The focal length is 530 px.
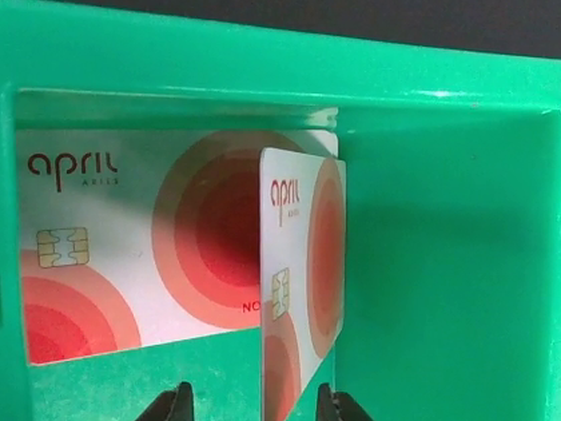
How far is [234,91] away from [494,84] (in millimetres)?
52

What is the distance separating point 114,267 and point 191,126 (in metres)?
0.040

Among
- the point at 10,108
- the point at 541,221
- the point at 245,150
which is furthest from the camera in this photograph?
the point at 245,150

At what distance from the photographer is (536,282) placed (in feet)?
0.375

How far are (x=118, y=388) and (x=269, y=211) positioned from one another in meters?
0.084

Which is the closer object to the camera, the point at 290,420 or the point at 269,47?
the point at 269,47

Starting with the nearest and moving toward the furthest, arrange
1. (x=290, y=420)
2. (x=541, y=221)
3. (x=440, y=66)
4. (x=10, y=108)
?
(x=10, y=108)
(x=440, y=66)
(x=541, y=221)
(x=290, y=420)

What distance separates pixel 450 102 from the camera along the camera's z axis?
9.4cm

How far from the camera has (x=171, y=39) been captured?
6.8 centimetres

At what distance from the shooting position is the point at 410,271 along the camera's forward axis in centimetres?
14.8

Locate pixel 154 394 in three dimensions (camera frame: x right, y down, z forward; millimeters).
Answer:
(-37, 54, 149)

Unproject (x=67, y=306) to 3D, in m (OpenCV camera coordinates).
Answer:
(-0.050, 0.023, 0.120)

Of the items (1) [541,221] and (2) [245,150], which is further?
(2) [245,150]

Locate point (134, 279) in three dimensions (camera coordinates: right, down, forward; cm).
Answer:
(-3.6, 1.7, 12.8)

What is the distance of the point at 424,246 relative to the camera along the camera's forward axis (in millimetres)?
143

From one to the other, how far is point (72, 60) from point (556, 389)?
116mm

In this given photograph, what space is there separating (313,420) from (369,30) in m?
0.133

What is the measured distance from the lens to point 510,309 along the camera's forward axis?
120 mm

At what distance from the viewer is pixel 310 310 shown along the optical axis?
12.4cm

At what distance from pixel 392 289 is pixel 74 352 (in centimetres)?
8.9

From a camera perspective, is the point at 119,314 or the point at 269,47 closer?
the point at 269,47

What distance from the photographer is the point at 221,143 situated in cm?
13.6

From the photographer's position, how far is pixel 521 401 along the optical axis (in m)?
0.118
